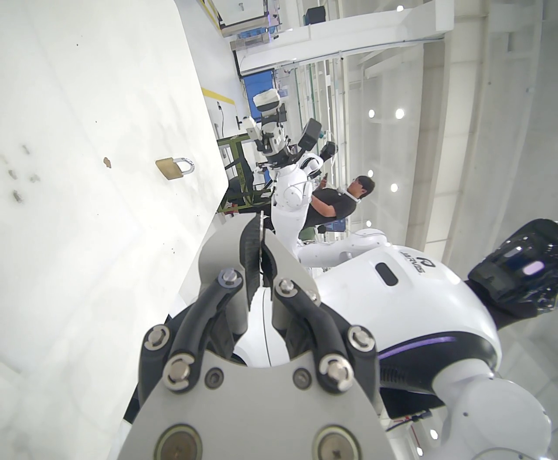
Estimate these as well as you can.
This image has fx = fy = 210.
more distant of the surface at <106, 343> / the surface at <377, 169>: the surface at <377, 169>
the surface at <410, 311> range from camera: 34.2cm
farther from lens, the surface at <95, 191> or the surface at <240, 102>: the surface at <240, 102>
